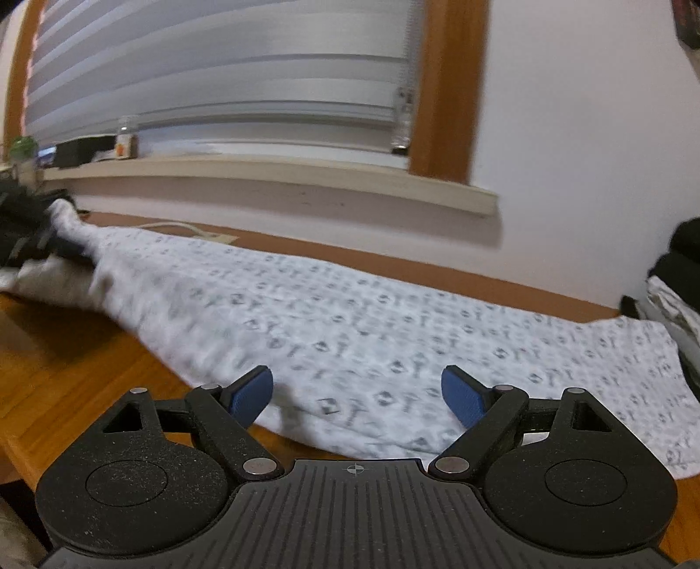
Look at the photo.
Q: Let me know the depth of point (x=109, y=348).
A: 19.0 centimetres
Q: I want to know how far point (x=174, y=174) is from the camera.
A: 41.1 centimetres
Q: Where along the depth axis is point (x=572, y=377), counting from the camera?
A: 21.9 centimetres
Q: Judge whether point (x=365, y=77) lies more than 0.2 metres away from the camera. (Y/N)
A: Y
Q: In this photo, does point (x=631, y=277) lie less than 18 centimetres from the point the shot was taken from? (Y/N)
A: N
